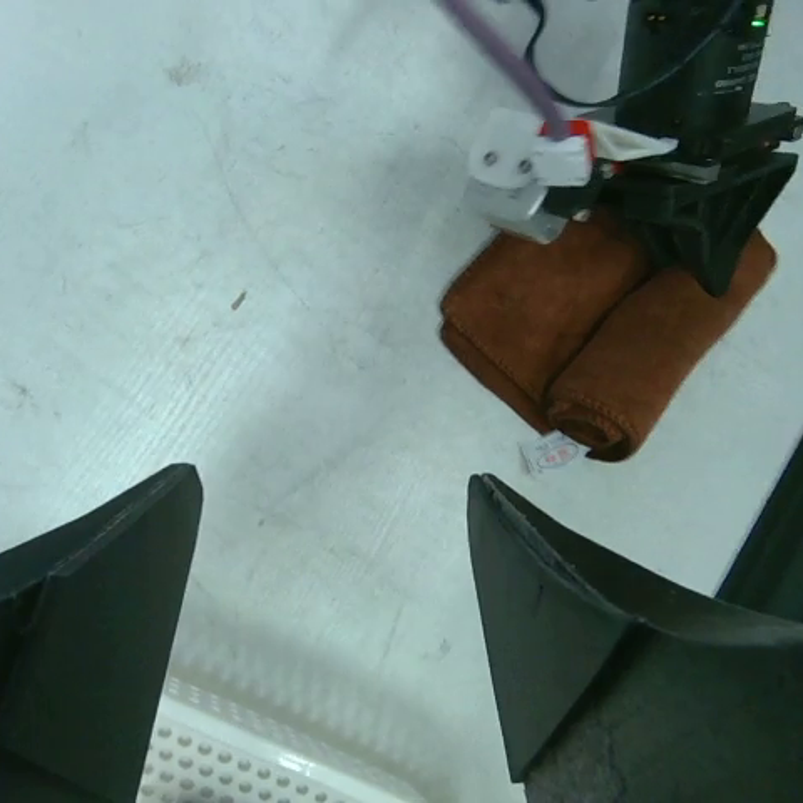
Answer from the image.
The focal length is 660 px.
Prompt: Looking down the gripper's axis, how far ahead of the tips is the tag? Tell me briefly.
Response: 15.1 centimeters from the fingertips.

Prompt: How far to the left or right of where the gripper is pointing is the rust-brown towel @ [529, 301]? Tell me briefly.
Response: 10.4 centimeters right to line up with the rust-brown towel @ [529, 301].

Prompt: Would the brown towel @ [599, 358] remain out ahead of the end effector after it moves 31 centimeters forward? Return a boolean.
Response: false

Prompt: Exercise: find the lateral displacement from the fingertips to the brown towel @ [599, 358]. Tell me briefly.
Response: Around 13.6 centimeters right.

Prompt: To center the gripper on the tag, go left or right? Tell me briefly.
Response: Hmm, right.

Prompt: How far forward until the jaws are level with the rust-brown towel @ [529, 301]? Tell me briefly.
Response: That'd be 20.9 centimeters.

